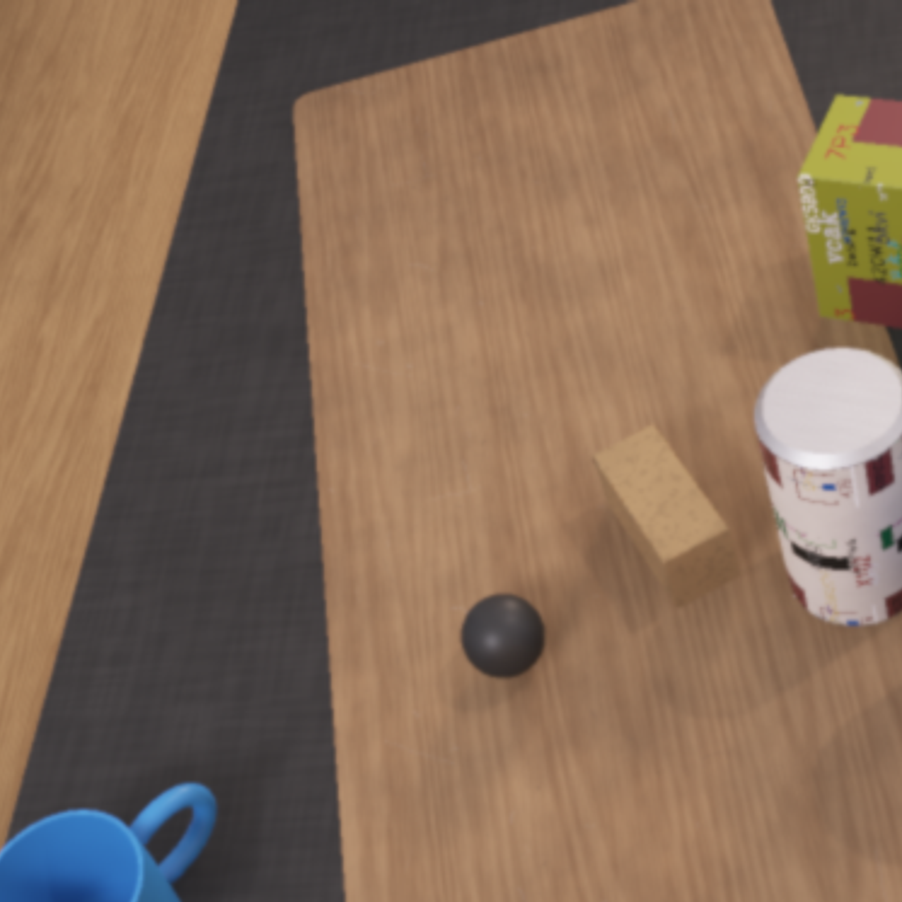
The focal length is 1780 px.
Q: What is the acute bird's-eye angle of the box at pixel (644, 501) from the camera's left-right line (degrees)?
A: 67
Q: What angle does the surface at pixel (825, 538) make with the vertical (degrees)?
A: 0
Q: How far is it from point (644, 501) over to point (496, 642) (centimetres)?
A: 10
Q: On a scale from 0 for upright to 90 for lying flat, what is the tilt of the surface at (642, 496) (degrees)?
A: 89
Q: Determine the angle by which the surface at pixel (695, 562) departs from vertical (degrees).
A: 1
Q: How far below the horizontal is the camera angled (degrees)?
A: 46
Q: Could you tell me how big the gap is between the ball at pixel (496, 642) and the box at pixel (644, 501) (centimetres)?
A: 6
